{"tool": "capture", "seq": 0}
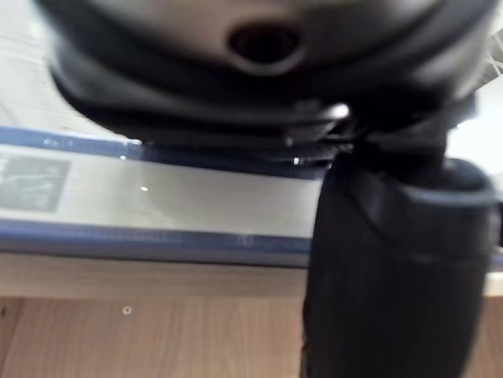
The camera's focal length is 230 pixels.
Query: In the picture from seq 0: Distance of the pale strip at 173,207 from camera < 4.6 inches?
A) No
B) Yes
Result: B
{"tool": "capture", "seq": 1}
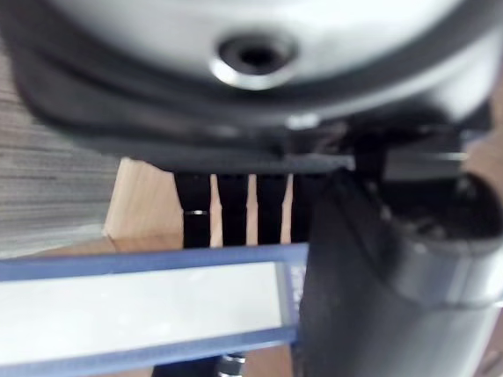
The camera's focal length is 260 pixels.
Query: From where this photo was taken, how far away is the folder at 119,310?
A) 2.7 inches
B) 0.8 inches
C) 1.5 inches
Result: A
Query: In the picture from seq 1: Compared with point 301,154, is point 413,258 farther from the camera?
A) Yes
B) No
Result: B
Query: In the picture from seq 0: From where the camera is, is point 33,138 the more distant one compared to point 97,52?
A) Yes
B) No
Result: A
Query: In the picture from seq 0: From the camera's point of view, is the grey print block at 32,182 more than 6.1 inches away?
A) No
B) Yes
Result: A
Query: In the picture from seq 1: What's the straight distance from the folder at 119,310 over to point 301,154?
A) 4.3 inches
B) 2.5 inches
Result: B
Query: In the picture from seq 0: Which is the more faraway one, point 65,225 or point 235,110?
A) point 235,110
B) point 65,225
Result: B
